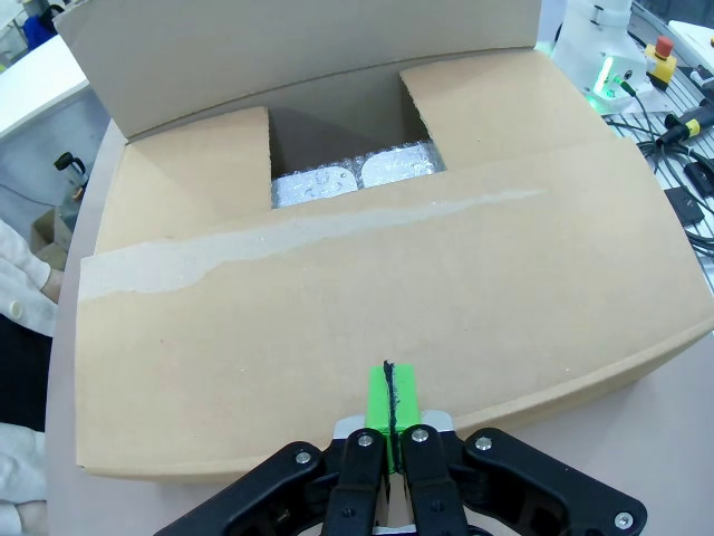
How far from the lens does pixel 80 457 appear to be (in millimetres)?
158

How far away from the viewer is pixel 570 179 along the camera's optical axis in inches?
7.47

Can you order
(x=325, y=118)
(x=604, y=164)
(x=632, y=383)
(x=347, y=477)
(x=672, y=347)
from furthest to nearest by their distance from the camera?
(x=325, y=118) → (x=632, y=383) → (x=604, y=164) → (x=672, y=347) → (x=347, y=477)

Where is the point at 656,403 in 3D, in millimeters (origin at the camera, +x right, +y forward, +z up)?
(219, 226, -95)

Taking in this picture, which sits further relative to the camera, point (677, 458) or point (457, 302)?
point (677, 458)

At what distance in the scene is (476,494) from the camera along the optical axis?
9.5 cm

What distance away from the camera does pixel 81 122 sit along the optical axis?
1012mm

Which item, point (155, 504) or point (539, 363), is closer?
point (539, 363)

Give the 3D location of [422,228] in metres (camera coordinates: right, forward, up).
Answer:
(0.031, 0.187, 0.021)

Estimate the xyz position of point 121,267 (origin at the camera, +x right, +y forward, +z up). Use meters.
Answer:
(-0.128, 0.197, 0.003)

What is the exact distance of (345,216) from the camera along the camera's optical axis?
7.74 inches

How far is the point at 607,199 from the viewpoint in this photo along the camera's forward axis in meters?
0.183

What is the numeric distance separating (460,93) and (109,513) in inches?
16.02

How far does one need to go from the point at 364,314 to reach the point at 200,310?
7.8 centimetres

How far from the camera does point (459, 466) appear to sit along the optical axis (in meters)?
0.095

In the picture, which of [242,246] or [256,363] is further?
[242,246]

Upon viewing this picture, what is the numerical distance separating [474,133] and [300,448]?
206mm

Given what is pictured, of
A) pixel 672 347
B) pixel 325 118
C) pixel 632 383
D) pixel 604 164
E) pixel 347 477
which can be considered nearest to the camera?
pixel 347 477

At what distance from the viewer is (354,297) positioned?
177mm

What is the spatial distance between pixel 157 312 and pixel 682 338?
261 mm

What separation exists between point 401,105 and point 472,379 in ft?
0.755

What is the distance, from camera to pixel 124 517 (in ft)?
0.765

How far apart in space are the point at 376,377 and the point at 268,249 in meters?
0.087
